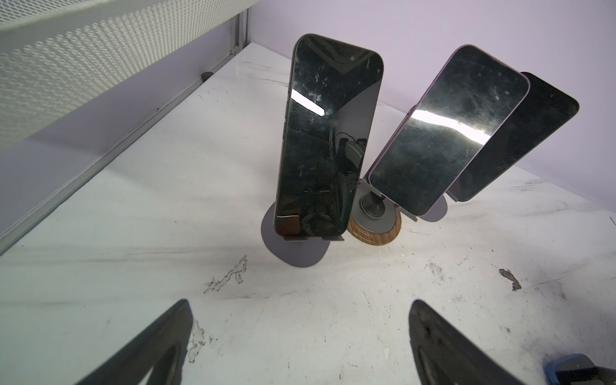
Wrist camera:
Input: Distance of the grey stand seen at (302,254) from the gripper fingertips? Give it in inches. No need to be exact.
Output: 6 inches
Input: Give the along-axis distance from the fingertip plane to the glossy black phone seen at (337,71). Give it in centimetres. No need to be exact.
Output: 11 centimetres
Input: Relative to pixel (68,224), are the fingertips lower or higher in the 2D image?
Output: lower
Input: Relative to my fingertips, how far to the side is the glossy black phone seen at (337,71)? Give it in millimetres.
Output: right: 27 millimetres
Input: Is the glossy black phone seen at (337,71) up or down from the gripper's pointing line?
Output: up
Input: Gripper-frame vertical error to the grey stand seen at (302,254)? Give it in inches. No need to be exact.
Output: down: 3 inches
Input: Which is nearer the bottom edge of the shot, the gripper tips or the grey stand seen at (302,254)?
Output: the gripper tips
